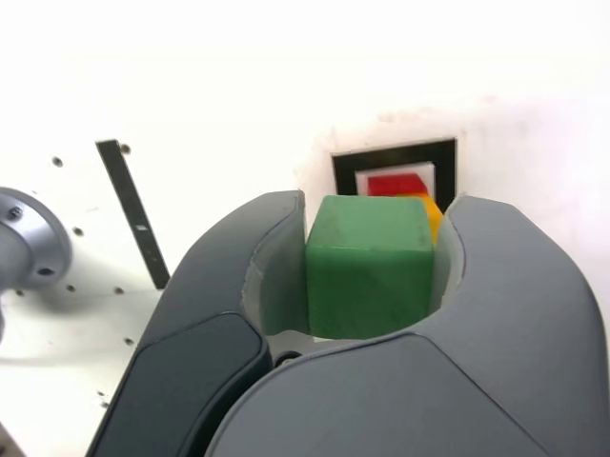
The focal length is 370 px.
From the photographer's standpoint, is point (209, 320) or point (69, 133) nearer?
point (209, 320)

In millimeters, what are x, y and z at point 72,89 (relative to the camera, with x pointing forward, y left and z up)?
(289, 179, 109)

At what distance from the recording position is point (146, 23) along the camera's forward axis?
265 millimetres

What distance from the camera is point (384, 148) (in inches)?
11.52

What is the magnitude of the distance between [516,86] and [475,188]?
0.08 m

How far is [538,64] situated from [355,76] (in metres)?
0.13

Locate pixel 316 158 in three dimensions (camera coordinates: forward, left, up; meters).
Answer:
(0.300, -0.012, 0.057)

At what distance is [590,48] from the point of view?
254 millimetres

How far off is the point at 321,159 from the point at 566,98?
0.18 m

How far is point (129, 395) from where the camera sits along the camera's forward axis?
0.209ft

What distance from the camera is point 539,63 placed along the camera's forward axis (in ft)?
0.85

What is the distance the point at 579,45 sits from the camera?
0.25 meters

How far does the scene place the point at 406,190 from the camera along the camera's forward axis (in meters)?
0.29

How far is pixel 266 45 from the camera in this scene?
0.874ft

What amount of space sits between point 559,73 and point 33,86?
0.39 m

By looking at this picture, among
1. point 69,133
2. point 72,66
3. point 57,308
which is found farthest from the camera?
point 57,308

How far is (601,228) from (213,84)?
0.34 metres

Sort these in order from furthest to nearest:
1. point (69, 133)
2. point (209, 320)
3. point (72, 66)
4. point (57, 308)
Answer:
point (57, 308), point (69, 133), point (72, 66), point (209, 320)

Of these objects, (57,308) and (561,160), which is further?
(57,308)

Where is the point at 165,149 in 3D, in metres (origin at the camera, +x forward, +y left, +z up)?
(0.305, 0.112, 0.065)

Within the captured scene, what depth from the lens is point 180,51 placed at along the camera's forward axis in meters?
0.27

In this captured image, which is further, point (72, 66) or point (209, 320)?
point (72, 66)

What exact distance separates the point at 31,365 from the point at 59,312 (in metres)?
0.10
